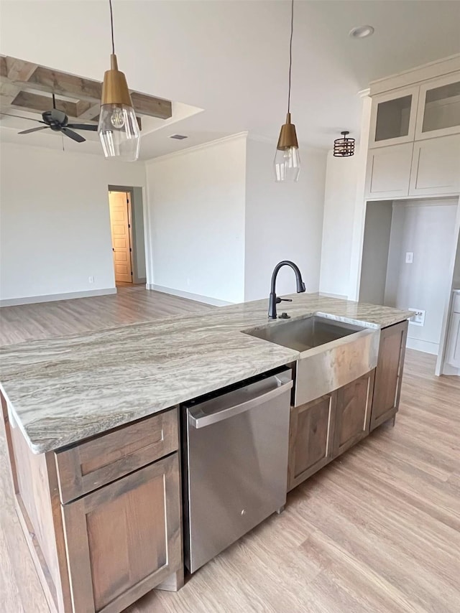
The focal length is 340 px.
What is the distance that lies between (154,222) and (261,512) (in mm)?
6971

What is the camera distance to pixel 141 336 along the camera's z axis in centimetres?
177

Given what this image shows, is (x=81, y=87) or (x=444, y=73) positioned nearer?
(x=444, y=73)

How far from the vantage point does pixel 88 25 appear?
254 centimetres

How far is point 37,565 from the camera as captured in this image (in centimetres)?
145

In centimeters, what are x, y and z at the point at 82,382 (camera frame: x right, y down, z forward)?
(-54, 28, 123)

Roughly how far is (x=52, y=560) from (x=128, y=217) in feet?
27.6

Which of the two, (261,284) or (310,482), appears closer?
(310,482)

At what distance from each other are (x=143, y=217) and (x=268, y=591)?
7.95 metres

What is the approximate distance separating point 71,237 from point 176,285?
2298 millimetres

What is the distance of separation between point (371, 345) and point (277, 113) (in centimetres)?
359

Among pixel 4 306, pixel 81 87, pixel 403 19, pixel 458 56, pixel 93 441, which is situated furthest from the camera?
pixel 4 306

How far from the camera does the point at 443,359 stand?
341 centimetres

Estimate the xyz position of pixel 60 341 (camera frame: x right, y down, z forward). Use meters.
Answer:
(-0.83, 0.17, 1.67)

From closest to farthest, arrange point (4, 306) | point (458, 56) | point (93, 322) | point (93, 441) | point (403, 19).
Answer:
point (93, 441), point (403, 19), point (458, 56), point (93, 322), point (4, 306)

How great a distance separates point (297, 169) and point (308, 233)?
14.9ft

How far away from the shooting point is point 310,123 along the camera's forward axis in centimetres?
482

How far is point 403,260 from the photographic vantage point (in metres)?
4.18

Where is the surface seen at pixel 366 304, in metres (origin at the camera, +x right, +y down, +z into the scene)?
(1.04, -0.01, 2.59)

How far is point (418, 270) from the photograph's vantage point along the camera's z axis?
4.08m

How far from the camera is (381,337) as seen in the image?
212 cm

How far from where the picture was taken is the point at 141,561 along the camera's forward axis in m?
1.22

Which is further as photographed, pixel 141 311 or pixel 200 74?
pixel 141 311
